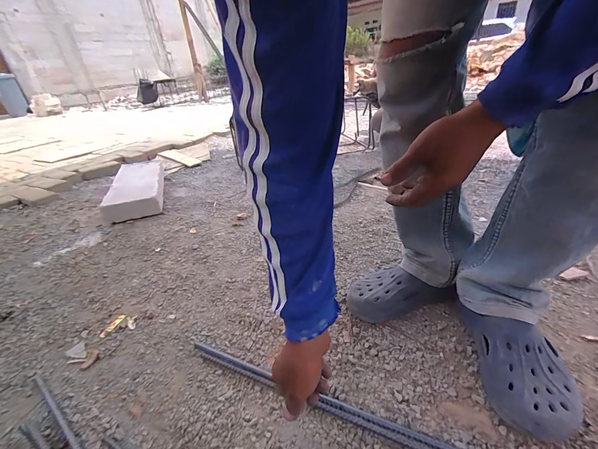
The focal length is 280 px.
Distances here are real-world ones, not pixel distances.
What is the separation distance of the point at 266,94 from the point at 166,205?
1.08m

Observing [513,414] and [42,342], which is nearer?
[513,414]

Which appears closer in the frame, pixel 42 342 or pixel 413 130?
pixel 413 130

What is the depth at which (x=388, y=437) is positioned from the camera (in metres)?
0.39

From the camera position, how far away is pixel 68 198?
1.29 meters

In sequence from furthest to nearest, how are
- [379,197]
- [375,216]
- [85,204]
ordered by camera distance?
[85,204] > [379,197] > [375,216]

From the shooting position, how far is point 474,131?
0.29 metres

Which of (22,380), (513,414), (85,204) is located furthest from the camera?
(85,204)

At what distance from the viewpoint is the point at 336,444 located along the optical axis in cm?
38.7

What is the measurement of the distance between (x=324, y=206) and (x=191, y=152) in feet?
6.30

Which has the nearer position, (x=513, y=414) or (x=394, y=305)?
(x=513, y=414)

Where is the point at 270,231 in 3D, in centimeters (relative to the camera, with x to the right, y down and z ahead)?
(-3.0, 0.7, 29.5)

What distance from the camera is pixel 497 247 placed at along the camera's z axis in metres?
0.44

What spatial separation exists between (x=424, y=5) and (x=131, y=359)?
766 millimetres

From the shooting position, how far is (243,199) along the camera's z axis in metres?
1.16

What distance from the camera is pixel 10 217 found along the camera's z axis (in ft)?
3.59

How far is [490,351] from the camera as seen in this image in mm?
415

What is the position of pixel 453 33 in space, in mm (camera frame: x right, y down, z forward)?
(203, -251, 368)

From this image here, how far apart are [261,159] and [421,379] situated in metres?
0.42

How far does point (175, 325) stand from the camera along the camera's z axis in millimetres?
595

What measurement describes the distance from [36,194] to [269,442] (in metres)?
1.52

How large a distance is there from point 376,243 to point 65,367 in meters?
0.74

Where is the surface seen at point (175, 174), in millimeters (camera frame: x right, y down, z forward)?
(-690, -281, 1564)
